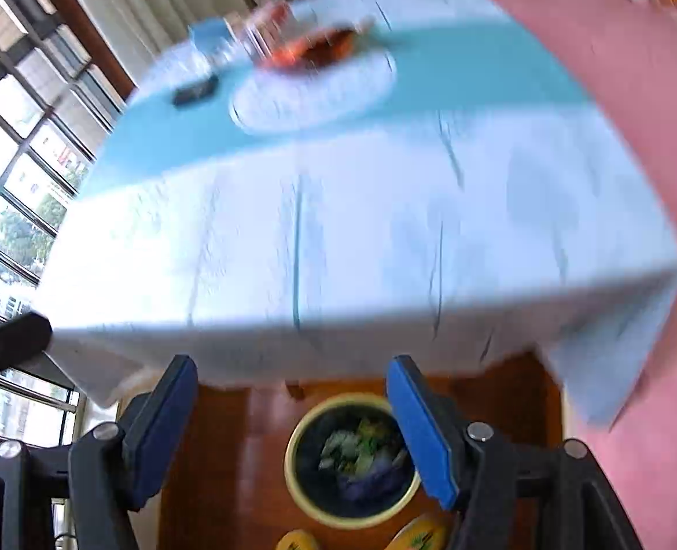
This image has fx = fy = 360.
Prompt: Please give distance of the spot at (271, 434) from the spot at (573, 317). (Unit: inches) Round it. Tell me briefly.
Response: My estimate is 32 inches.

Prompt: Please give distance of the spot at (2, 227) from the spot at (250, 54). (Unit: inches) Round it. Tell me briefly.
Response: My estimate is 23 inches.

Prompt: Please give distance of the spot at (464, 355) from the spot at (593, 253). (Unit: inches) Round it. Tell me briefly.
Response: My estimate is 5 inches.

Prompt: Distance of the spot at (464, 355) from camera < 20 inches? (yes/no)
Response: yes

Prompt: which is deeper the spot at (573, 317) or the spot at (18, 263)
Tell me briefly.
Response: That's the spot at (18, 263).

Prompt: So how far away from us is the spot at (2, 227) in this picture (inches)? Round it. Tell me briefly.
Response: That's 18 inches.

Prompt: The spot at (250, 54) is how far from the camera (inches)? Round it. Tell me briefly.
Response: Estimated at 17 inches.

Prompt: What depth would a depth sensor at the camera report for the spot at (593, 253) (inches)? Round it. Tell me briefly.
Response: Estimated at 8 inches.

